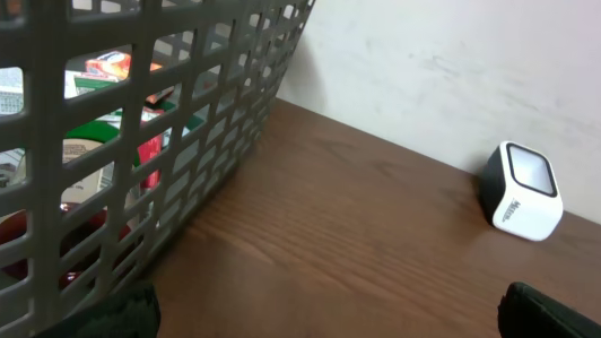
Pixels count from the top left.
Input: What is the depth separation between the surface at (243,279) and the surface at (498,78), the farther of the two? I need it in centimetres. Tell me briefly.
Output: Roughly 23.5 centimetres.
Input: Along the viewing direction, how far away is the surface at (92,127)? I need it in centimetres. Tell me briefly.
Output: I'd estimate 23.9 centimetres.
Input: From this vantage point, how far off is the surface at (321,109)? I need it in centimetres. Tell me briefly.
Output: About 61.8 centimetres.
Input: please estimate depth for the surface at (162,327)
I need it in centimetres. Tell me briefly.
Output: I'd say 24.7 centimetres.
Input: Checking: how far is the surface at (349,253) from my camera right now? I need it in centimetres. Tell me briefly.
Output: 35.7 centimetres.
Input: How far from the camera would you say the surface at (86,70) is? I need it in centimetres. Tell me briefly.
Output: The surface at (86,70) sits about 38.6 centimetres away.
